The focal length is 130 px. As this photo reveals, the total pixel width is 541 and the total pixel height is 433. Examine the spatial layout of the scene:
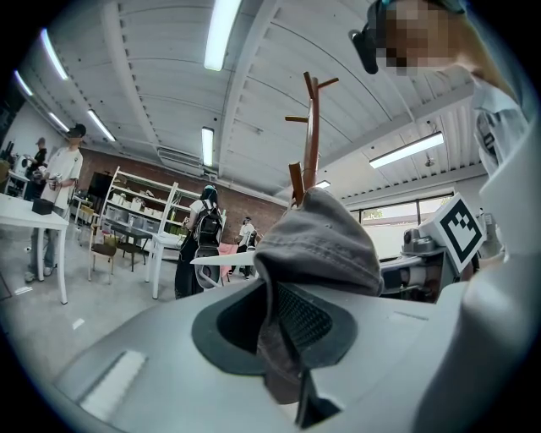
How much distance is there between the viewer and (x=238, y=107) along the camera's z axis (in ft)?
5.255

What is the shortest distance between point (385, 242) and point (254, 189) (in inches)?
166.23

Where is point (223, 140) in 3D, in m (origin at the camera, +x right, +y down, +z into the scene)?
(-0.890, -1.436, 2.148)

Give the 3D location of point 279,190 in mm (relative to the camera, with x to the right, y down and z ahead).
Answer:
(288, -812, 4023)

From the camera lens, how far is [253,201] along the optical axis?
428.8 centimetres

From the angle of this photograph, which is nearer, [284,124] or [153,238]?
[153,238]

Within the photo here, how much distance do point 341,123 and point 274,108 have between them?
3.324ft

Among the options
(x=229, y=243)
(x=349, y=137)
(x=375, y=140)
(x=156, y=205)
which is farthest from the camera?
(x=229, y=243)

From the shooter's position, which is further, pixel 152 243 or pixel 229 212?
pixel 229 212

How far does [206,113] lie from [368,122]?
8.406 feet

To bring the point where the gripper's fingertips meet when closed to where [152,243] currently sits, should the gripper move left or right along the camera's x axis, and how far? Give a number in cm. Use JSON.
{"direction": "left", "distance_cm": 173.0}

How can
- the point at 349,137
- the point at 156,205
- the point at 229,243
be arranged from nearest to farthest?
the point at 349,137
the point at 156,205
the point at 229,243

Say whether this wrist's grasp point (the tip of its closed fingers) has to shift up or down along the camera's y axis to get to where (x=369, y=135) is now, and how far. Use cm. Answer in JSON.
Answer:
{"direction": "up", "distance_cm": 128.5}

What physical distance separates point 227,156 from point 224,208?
1622mm

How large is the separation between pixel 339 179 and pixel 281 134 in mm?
1881

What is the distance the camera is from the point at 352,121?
1.403m

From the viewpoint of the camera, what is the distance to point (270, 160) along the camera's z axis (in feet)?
9.150

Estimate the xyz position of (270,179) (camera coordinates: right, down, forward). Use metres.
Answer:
(0.017, -1.065, 3.648)

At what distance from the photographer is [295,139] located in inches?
80.62

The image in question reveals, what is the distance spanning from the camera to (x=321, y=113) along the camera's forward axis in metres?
1.448

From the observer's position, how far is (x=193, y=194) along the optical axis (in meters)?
3.151

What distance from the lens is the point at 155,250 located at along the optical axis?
4.315 feet

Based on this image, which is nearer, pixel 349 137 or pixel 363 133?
pixel 363 133

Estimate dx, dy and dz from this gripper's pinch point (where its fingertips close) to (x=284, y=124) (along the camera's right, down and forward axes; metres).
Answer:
(0.220, -1.533, 1.692)

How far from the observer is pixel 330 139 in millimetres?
1865

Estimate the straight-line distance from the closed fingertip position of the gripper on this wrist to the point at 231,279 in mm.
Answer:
3276

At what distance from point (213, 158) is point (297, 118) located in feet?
11.030
